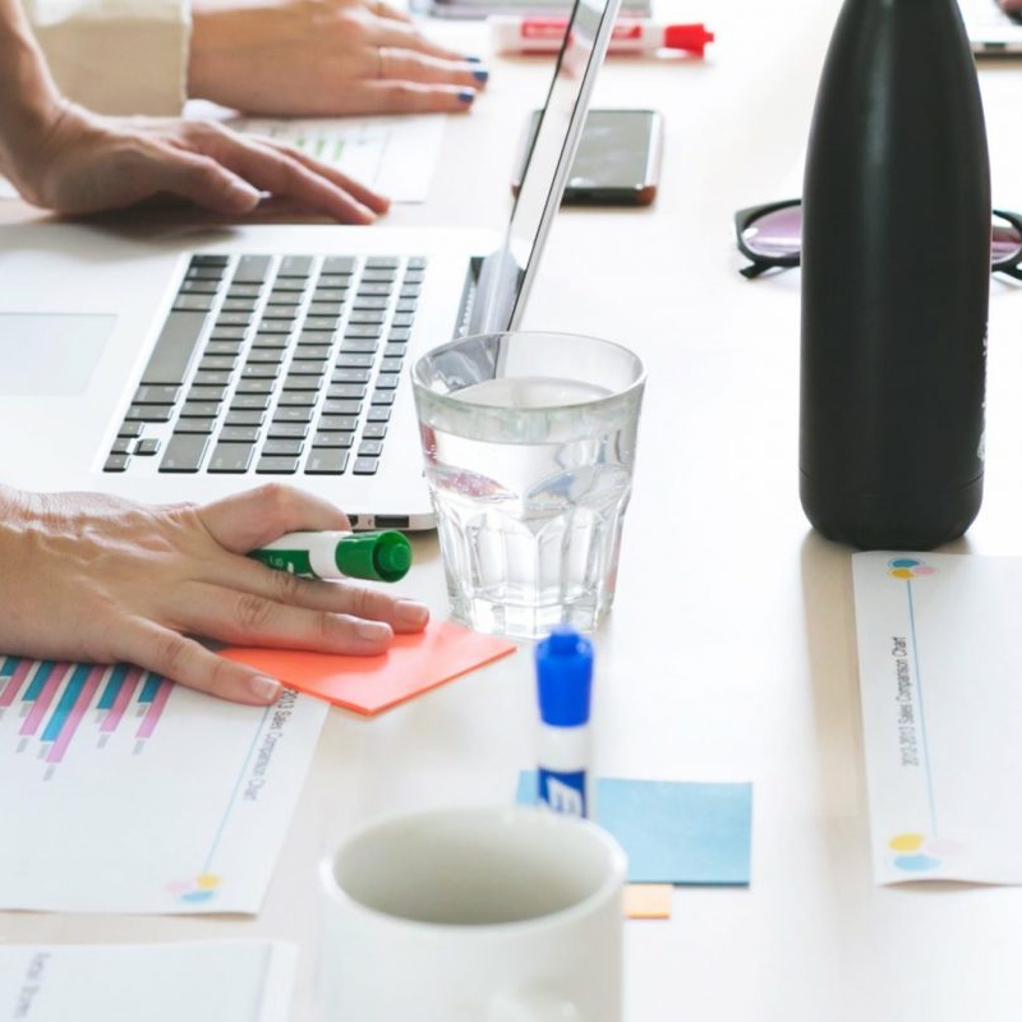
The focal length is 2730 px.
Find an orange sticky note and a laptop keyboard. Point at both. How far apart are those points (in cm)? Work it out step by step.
Orange sticky note: pixel (381, 670), depth ≈ 95.3 cm
Laptop keyboard: pixel (274, 366), depth ≈ 116.5 cm
Difference across the image ≈ 13.6 cm
Depth difference = 116.5 − 95.3 = 21.2 cm
Distance = √(difference across the image² + depth difference²) = √(13.6² + 21.2²) = 25.2 cm
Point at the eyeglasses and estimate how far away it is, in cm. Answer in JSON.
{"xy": [790, 228], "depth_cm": 132.2}
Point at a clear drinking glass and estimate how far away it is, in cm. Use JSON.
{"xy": [529, 473], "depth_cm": 96.4}
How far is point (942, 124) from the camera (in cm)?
95.0
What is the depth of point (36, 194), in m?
1.364
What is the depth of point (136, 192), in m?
1.346
